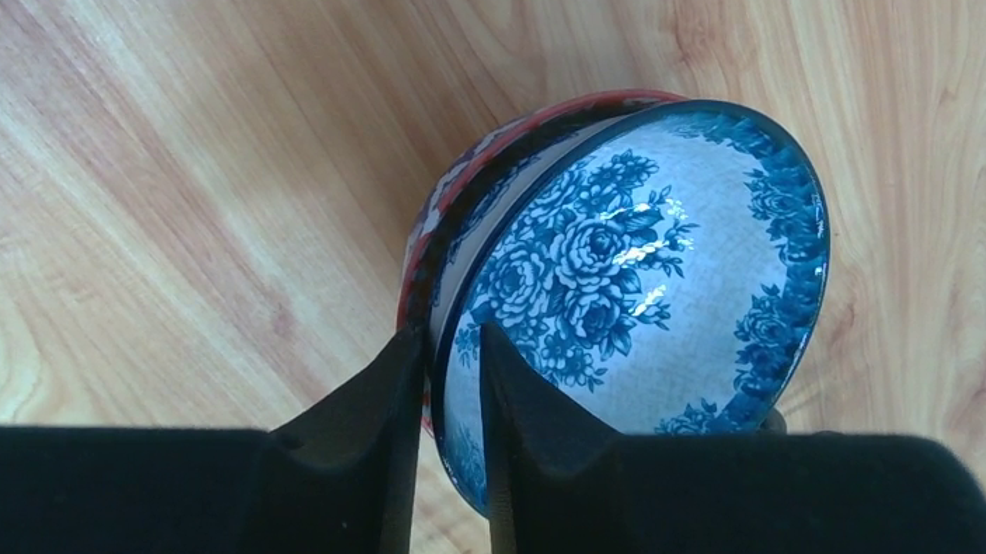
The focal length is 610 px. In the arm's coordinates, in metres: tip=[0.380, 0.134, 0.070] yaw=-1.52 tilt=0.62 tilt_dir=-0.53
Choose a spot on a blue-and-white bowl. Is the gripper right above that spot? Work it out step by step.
Blue-and-white bowl: at (637, 254)
Going straight down, the gripper lands at: (389, 250)
Gap right in the picture: about 0.060 m
Gap up in the picture: about 0.010 m
Picture right, in the arm's axes = (cos(yaw), sin(yaw)) = (cos(-1.52), sin(-1.52)) = (0.051, -0.999)
Picture up, in the arm's axes = (-sin(yaw), cos(yaw)) = (0.999, 0.051)
Move = gap right * picture right + gap up * picture up = 0.060 * (0.051, -0.999) + 0.010 * (0.999, 0.051) = (0.013, -0.059) m
New position = tip + move = (0.380, 0.134) + (0.013, -0.059) = (0.393, 0.075) m
Length of the move = sqrt(0.013^2 + (-0.059)^2) = 0.060 m
Lined up (within 0.02 m)? 0.060 >= 0.02, so no
